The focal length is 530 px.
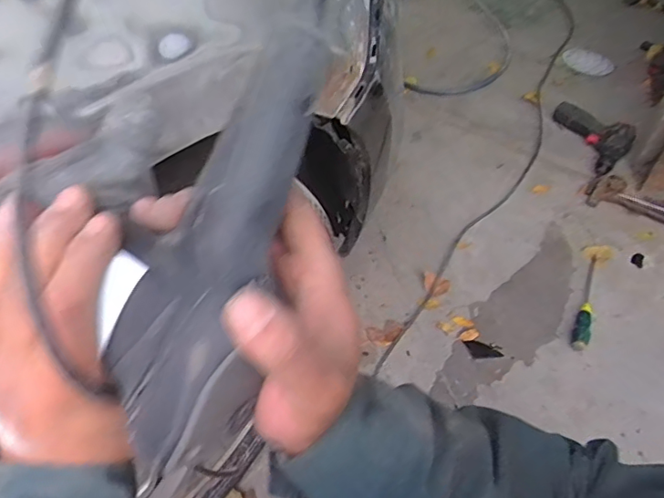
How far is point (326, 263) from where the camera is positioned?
27.6 centimetres

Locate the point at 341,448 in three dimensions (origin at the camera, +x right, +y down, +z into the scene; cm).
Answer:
(0.5, 10.4, 27.5)

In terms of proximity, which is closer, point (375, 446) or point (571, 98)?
point (375, 446)

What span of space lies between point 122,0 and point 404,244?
89.6 cm

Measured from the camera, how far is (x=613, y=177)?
127.3 centimetres

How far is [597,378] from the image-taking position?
0.97m

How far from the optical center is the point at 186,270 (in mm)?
242

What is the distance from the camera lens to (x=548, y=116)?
1397mm

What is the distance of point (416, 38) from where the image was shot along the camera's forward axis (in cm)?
159.4

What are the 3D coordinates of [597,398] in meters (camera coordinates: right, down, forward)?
(0.469, 0.263, 0.943)

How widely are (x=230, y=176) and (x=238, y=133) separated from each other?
0.066ft

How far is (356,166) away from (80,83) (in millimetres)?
433

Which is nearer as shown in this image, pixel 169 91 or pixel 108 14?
pixel 108 14

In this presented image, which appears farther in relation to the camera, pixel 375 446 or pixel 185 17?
pixel 185 17

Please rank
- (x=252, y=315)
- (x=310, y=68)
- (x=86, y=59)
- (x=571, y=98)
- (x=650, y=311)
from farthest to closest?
(x=571, y=98)
(x=650, y=311)
(x=86, y=59)
(x=310, y=68)
(x=252, y=315)

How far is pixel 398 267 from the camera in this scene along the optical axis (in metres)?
1.14

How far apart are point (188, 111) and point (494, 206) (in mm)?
1013

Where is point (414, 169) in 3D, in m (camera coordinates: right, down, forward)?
(0.191, -0.185, 1.232)

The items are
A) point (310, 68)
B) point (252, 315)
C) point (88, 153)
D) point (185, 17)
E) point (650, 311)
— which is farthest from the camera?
point (650, 311)

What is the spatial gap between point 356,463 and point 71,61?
277mm

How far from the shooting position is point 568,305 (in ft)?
3.57

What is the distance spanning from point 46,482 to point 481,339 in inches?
35.89

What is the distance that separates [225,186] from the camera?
245 mm
